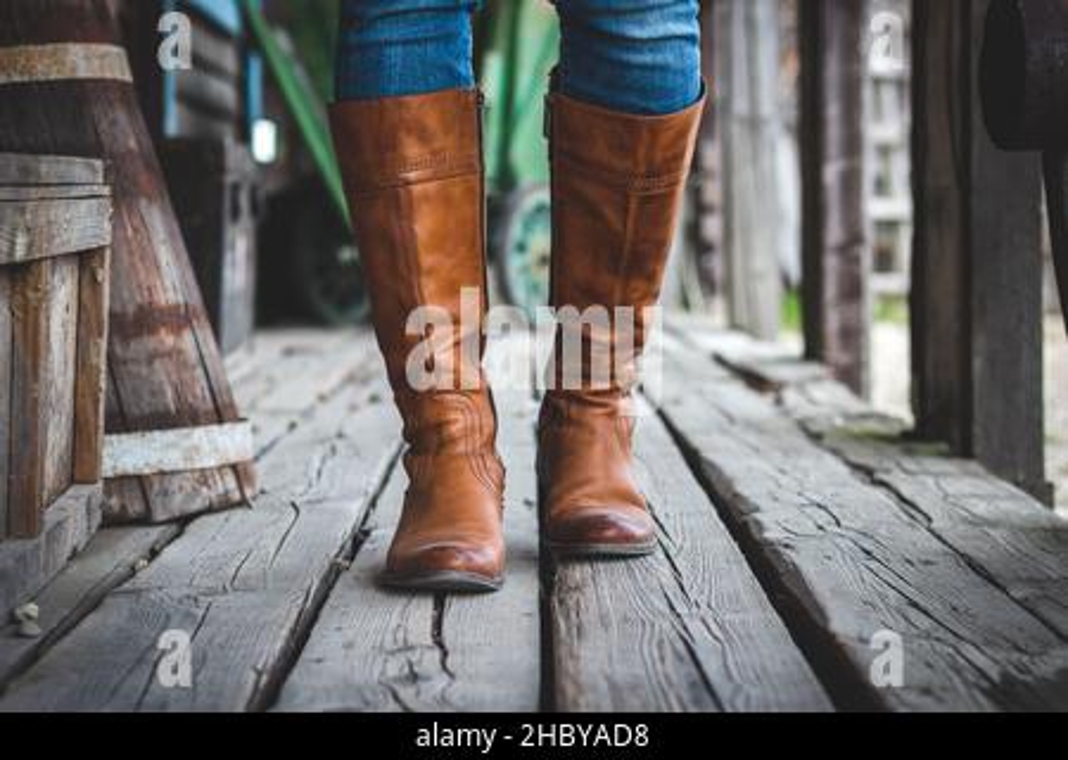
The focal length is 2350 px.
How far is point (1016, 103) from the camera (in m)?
1.826
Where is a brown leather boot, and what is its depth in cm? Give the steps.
Location: (430, 271)
Endpoints: (407, 100), (459, 590)
Span in pixels = sqrt((459 - 407)^2 + (590 - 100)^2) = 493 px
Actual span ≈ 37.7 cm
Distance from the camera = focal length * actual span / span in pixels = 2350 * 37.7 / 493 = 179.7 cm
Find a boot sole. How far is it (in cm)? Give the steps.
Location: (442, 583)
Endpoints: (378, 580), (501, 585)
Span in pixels = sqrt((501 - 378)^2 + (585 - 580)^2) = 123 px
Actual span ≈ 9.1 cm
Distance from the camera = focal length * actual span / span in pixels = 2350 * 9.1 / 123 = 173.9 cm
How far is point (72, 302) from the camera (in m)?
1.859
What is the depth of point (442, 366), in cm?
181.5
